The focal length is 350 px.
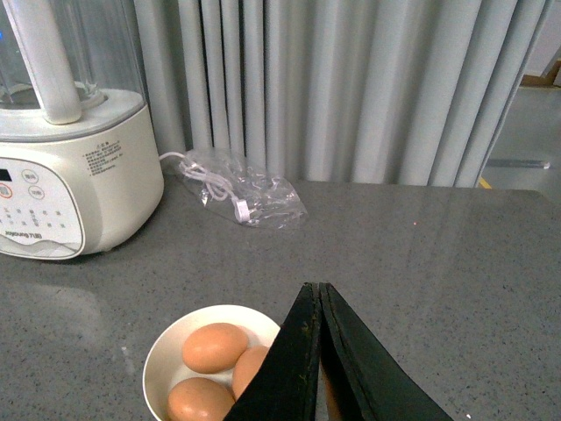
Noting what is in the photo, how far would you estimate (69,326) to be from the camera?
364 millimetres

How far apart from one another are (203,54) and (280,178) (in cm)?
23.2

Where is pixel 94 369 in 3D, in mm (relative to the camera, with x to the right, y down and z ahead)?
(-174, 145, 323)

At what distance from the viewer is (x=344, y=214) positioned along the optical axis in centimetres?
57.0

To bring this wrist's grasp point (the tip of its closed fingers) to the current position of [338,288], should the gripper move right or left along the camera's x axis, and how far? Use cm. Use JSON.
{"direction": "right", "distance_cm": 6.2}

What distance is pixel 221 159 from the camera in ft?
1.988

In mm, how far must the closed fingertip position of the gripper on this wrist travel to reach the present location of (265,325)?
232

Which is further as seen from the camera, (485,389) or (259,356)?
(485,389)

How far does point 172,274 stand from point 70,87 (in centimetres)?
23.5

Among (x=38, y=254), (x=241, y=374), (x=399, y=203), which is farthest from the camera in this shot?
(x=399, y=203)

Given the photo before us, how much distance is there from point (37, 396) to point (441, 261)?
470 mm

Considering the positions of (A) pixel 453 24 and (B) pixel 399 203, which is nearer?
(A) pixel 453 24

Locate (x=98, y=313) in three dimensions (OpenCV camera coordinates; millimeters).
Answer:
(-200, 108, 379)

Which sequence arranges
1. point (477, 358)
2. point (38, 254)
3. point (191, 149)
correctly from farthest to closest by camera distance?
point (191, 149) > point (38, 254) > point (477, 358)

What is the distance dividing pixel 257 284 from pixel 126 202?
0.195 m

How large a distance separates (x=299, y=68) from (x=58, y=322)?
49.3cm

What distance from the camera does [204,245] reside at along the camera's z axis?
0.491m

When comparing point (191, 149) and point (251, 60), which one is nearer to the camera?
point (251, 60)

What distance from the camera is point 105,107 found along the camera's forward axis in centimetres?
43.1

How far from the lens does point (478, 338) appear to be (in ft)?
1.185

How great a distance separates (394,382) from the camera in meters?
0.063

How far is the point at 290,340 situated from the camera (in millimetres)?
74

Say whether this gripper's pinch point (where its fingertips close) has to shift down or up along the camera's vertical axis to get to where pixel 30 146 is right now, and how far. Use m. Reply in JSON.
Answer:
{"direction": "up", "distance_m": 0.091}

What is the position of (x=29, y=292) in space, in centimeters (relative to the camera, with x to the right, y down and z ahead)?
(-29.5, 9.1, 40.5)

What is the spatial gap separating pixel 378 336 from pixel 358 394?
12.83 inches

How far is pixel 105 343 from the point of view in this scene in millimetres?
347

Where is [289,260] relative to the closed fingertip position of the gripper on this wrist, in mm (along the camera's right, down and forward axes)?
(4, 38, 365)
